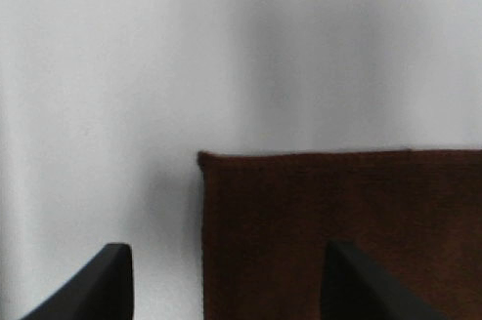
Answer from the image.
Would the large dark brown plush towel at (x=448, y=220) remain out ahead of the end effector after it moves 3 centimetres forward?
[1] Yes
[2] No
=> [1] Yes
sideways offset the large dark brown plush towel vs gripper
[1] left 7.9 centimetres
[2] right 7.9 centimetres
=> [2] right 7.9 centimetres
